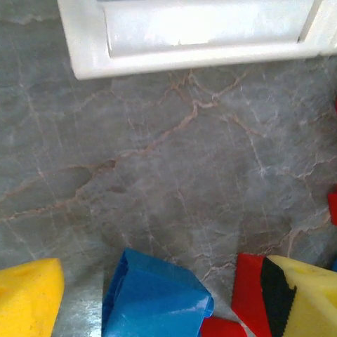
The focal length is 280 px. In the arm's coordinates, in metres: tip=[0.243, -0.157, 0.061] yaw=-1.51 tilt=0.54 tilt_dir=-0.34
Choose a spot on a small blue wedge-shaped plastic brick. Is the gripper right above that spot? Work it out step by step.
Small blue wedge-shaped plastic brick: at (153, 298)
Going straight down, the gripper lands at: (138, 240)
Gap right in the image ≈ 0.002 m
Gap up in the image ≈ -0.017 m
Image right, in the arm's axes = (cos(yaw), sin(yaw)) = (cos(-1.51), sin(-1.51)) = (0.061, -0.998)
Image up, in the arm's axes = (-sin(yaw), cos(yaw)) = (0.998, 0.061)
Move = gap right × image right + gap up × image up = 0.002 × (0.061, -0.998) + (-0.017) × (0.998, 0.061) = (-0.017, -0.003) m
New position = tip + move = (0.243, -0.157) + (-0.017, -0.003) = (0.226, -0.160) m
Length of the move = √((-0.017)² + (-0.003)²) = 0.017 m
Lined up (within 0.02 m)? 0.017 < 0.02, so yes
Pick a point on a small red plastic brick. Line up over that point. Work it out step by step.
Small red plastic brick: at (250, 284)
Going straight down, the gripper lands at: (138, 240)
Gap right in the image ≈ 0.053 m
Gap up in the image ≈ -0.020 m
Image right, in the arm's axes = (cos(yaw), sin(yaw)) = (cos(-1.51), sin(-1.51)) = (0.061, -0.998)
Image up, in the arm's axes = (-sin(yaw), cos(yaw)) = (0.998, 0.061)
Move = gap right × image right + gap up × image up = 0.053 × (0.061, -0.998) + (-0.020) × (0.998, 0.061) = (-0.017, -0.054) m
New position = tip + move = (0.243, -0.157) + (-0.017, -0.054) = (0.226, -0.211) m
Length of the move = √((-0.017)² + (-0.054)²) = 0.057 m
Lined up before the move (within 0.02 m)? 0.057 ≥ 0.02, so no
